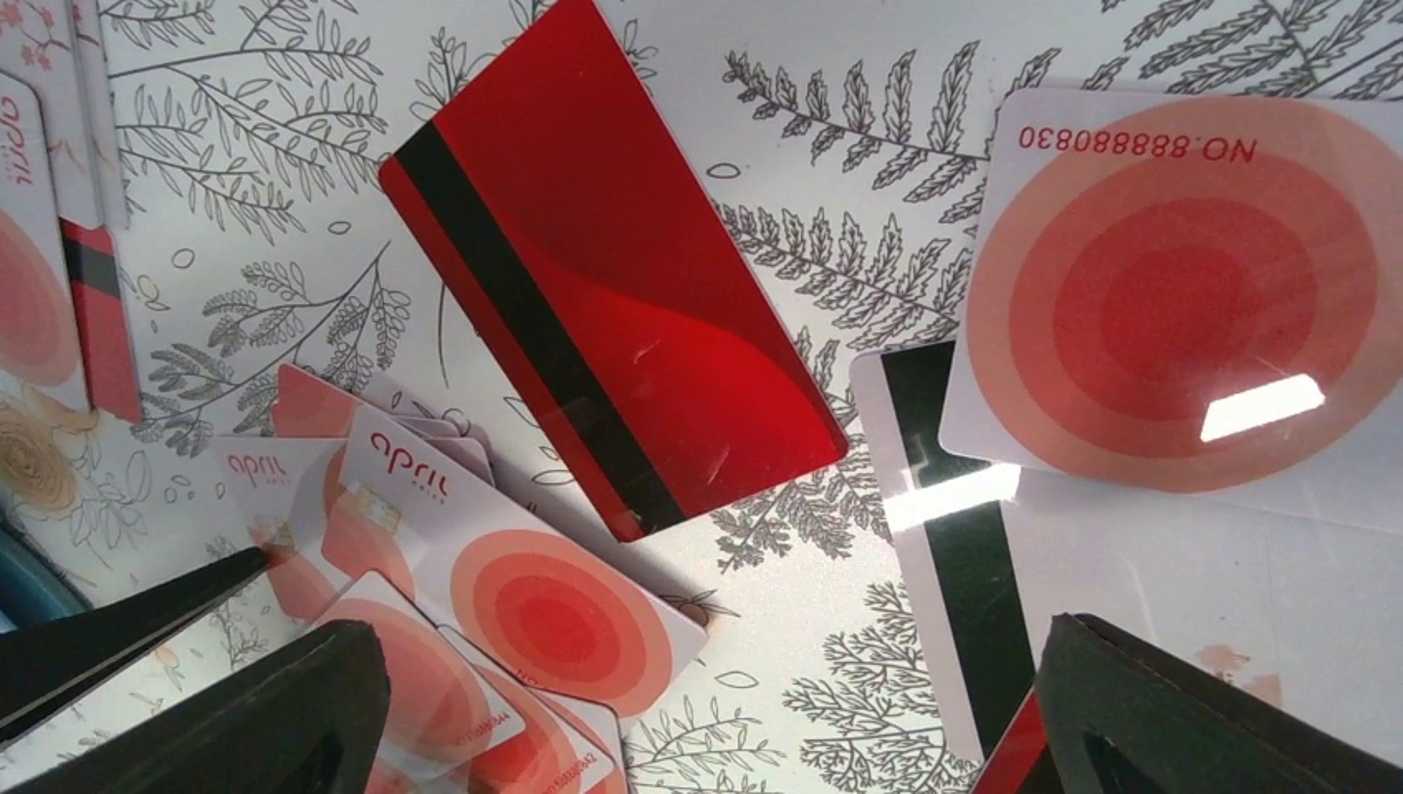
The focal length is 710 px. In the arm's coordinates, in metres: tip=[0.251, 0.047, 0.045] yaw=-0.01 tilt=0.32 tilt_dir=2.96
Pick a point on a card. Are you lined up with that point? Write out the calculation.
Card: at (1182, 363)
Spot straight below the gripper: (789, 511)
Offset right in the image ≈ 0.056 m
Offset up in the image ≈ 0.034 m
Image right, in the arm's axes = (cos(yaw), sin(yaw)) = (cos(-0.01), sin(-0.01)) = (1.000, -0.010)
Image up, in the arm's axes = (-sin(yaw), cos(yaw)) = (0.010, 1.000)
Move = offset right × image right + offset up × image up = 0.056 × (1.000, -0.010) + 0.034 × (0.010, 1.000) = (0.056, 0.033) m
New position = tip + move = (0.251, 0.047) + (0.056, 0.033) = (0.307, 0.080) m
Length of the move = √(0.056² + 0.033²) = 0.065 m
Lined up (within 0.02 m)? 0.065 ≥ 0.02, so no
